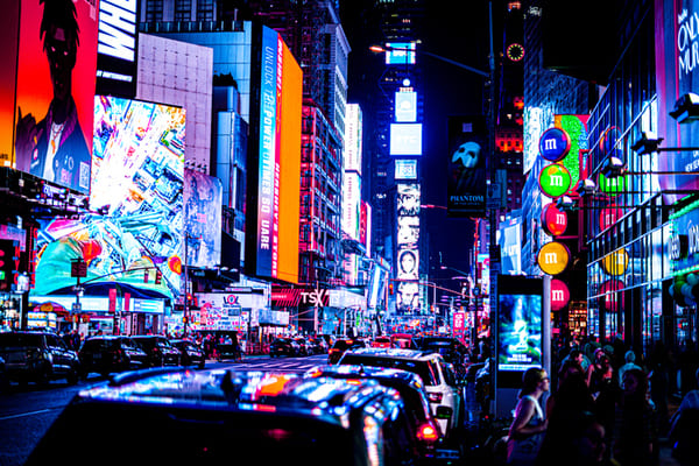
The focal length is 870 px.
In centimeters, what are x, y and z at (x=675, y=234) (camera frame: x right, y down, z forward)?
(946, 5, 2525)

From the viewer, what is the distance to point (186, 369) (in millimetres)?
5449

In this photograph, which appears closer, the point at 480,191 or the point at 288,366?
the point at 480,191

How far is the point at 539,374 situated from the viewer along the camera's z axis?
9.62 metres

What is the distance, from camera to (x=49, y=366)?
28.3 metres

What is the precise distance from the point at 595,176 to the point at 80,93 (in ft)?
101

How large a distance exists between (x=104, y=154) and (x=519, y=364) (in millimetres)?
52661

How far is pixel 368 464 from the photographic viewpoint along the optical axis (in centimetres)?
395

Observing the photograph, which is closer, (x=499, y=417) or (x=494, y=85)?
(x=499, y=417)

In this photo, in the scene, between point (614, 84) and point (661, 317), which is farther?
point (614, 84)

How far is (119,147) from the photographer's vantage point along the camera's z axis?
223ft

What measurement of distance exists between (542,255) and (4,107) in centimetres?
2870

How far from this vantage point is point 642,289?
1244 inches

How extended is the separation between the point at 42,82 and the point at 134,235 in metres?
21.4

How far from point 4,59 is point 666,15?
33.7 metres

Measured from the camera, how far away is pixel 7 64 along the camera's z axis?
150 ft

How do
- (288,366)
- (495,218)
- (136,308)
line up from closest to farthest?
(495,218), (288,366), (136,308)

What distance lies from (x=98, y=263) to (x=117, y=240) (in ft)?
7.87

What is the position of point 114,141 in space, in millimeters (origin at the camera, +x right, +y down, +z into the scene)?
(-18344, -7147, 67938)

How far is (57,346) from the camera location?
29.2 metres

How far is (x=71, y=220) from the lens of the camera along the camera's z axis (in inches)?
2507

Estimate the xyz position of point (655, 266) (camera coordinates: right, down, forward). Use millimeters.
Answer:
(10245, 1112, 29125)

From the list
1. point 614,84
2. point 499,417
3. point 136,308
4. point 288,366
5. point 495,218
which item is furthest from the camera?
point 136,308
